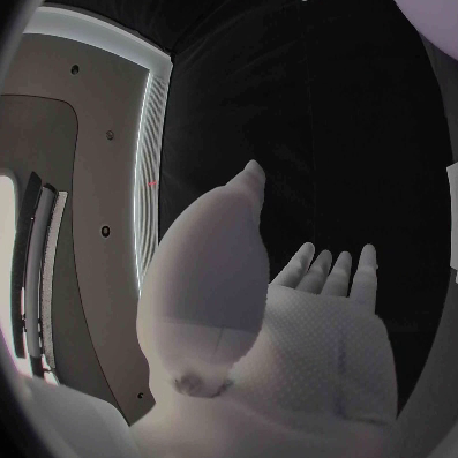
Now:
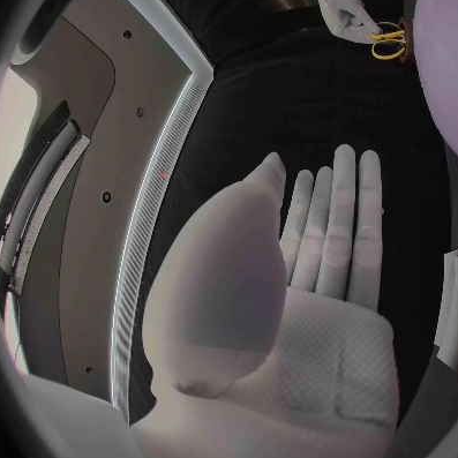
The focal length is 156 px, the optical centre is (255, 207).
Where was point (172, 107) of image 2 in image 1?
[140, 114]
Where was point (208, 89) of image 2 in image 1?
[170, 78]
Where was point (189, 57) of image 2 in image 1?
[142, 56]
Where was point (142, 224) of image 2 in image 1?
[146, 237]
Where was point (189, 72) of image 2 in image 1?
[146, 70]
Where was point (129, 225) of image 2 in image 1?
[135, 245]
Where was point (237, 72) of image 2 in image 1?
[193, 48]
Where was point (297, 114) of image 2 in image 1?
[263, 66]
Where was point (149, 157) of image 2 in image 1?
[133, 172]
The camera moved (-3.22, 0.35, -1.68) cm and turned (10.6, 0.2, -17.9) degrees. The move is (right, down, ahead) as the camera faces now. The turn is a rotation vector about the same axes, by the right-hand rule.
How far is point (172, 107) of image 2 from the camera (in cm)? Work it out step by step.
Same point in image 1: (140, 114)
Lens distortion: too large to triangulate
Depth: about 118.3 cm
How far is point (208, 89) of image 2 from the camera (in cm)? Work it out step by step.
Same point in image 1: (170, 78)
Lens distortion: too large to triangulate
Depth: about 140.8 cm
